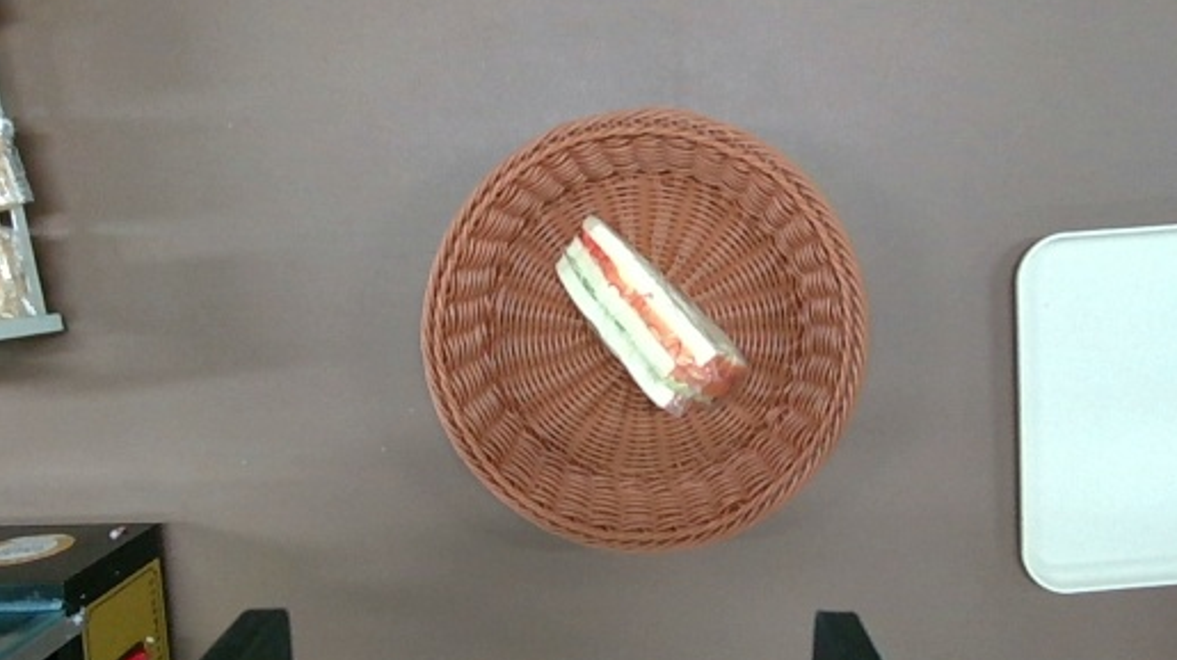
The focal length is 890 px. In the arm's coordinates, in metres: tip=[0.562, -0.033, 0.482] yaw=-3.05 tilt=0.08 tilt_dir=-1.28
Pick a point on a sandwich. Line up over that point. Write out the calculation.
Sandwich: pixel (650, 316)
Going straight down, the gripper lands at: (616, 357)
Gap right in the picture ≈ 0.023 m
Gap up in the picture ≈ 0.034 m
Picture right, in the arm's axes = (cos(yaw), sin(yaw)) = (cos(-3.05), sin(-3.05)) = (-0.996, -0.091)
Picture up, in the arm's axes = (-sin(yaw), cos(yaw)) = (0.091, -0.996)
Move = gap right * picture right + gap up * picture up = 0.023 * (-0.996, -0.091) + 0.034 * (0.091, -0.996) = (-0.020, -0.036) m
Goal = tip + move = (0.562, -0.033) + (-0.020, -0.036) = (0.542, -0.069) m
Distance to move = sqrt((-0.020)^2 + (-0.036)^2) = 0.041 m
Lined up to begin with (within 0.02 m)? 0.041 >= 0.02, so no
